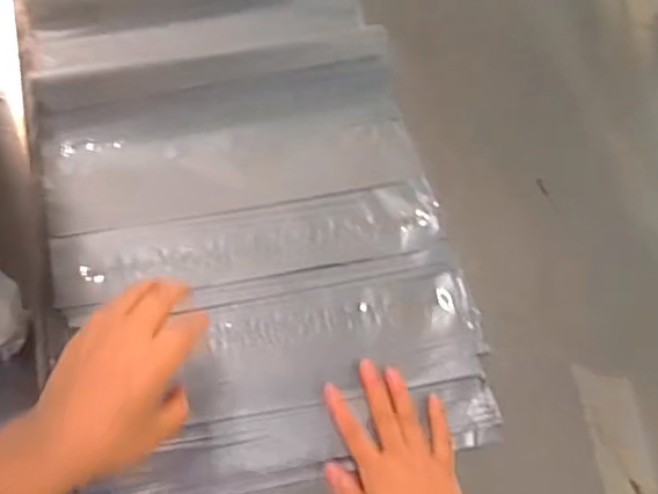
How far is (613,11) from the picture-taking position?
33.14 inches

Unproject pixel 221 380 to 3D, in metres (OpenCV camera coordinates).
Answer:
(-0.094, 0.113, 0.581)

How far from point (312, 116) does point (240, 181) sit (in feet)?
0.320

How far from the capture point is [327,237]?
2.083 ft

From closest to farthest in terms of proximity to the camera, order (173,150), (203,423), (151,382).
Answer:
(151,382), (203,423), (173,150)

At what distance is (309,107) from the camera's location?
65.2 centimetres

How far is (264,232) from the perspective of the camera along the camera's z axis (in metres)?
0.624

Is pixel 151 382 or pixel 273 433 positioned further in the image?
pixel 273 433

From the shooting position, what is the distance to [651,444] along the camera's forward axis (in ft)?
2.151

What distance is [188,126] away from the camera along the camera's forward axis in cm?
62.7

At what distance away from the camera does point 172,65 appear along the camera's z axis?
61.2 centimetres

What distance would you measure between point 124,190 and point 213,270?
0.389 feet

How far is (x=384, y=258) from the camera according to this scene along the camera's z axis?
25.16 inches

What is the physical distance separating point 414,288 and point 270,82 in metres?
0.235

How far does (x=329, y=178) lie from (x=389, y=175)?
0.191ft

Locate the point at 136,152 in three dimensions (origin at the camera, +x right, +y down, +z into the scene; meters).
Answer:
(-0.187, -0.090, 0.614)

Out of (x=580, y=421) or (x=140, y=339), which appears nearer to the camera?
(x=140, y=339)

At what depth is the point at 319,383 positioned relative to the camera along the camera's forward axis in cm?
60.1

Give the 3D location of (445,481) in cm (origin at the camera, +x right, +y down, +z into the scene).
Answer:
(8.4, 17.8, 57.2)

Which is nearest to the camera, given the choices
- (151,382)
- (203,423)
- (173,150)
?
(151,382)

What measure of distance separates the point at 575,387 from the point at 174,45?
498 millimetres

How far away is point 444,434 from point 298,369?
0.127m

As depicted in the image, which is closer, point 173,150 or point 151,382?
point 151,382
